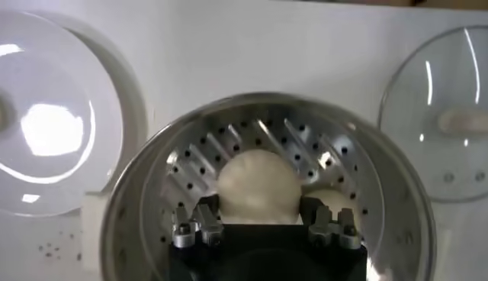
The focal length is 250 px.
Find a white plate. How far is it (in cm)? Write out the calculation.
Position in the image: (62, 114)
Endpoints: (61, 27), (61, 212)
Span in pixels = 212 - 27 = 185 px
Actual span ≈ 30.2 cm
Depth = focal length * actual span / span in pixels = 250 * 30.2 / 185 = 40.8 cm
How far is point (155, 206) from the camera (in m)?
0.290
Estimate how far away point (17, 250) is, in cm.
45.7
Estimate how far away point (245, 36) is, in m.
0.393
